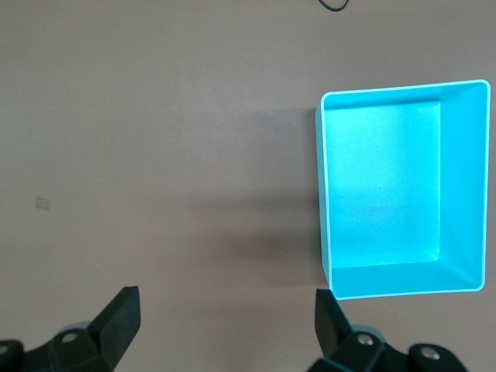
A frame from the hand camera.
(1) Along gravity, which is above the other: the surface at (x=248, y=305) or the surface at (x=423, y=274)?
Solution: The surface at (x=423, y=274).
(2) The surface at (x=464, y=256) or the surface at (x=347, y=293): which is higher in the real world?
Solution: The surface at (x=347, y=293).
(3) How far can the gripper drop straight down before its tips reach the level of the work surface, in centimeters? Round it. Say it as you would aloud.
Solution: Forty centimetres.
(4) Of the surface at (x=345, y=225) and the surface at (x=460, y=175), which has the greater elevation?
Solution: The surface at (x=460, y=175).
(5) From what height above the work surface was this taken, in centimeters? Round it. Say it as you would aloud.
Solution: Fifty-five centimetres.
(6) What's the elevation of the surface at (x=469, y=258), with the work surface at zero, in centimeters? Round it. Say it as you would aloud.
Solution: Eight centimetres.
